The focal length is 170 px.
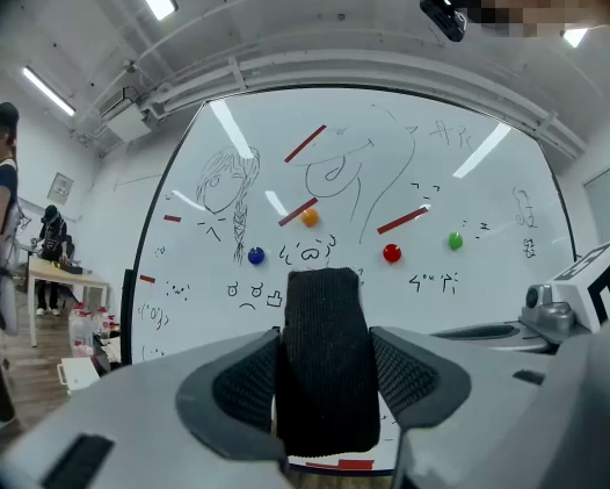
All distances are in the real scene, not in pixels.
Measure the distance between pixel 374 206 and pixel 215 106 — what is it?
1.929 feet

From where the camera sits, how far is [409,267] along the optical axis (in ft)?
0.825

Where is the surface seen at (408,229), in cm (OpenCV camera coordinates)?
(17.6, -2.6, 26.6)

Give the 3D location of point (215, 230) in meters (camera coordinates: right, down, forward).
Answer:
(-0.177, -0.027, 0.329)

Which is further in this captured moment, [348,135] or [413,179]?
[348,135]

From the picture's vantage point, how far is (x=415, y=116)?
324mm

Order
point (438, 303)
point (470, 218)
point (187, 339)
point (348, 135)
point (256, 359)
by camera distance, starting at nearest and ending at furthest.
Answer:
1. point (256, 359)
2. point (438, 303)
3. point (470, 218)
4. point (187, 339)
5. point (348, 135)

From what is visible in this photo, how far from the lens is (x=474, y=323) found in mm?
204

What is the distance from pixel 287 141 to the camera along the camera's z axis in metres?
0.356

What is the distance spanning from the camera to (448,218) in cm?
25.7

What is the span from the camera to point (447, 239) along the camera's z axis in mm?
249

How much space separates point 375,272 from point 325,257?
0.084m

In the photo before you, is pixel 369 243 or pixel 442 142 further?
pixel 442 142

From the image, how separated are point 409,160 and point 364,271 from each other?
245mm

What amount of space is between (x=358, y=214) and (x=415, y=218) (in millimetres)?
102

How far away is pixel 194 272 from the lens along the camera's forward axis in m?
0.317

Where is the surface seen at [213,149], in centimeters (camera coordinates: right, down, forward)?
(-23.4, -23.9, 39.2)

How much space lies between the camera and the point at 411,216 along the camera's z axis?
10.65 inches

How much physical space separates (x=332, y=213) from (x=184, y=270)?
31.0 cm

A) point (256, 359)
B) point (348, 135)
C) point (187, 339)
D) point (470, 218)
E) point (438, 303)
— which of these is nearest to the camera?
point (256, 359)

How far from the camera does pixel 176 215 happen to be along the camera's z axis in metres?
0.360

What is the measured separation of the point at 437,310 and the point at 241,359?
11.49 inches

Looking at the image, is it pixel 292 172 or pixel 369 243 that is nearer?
pixel 369 243
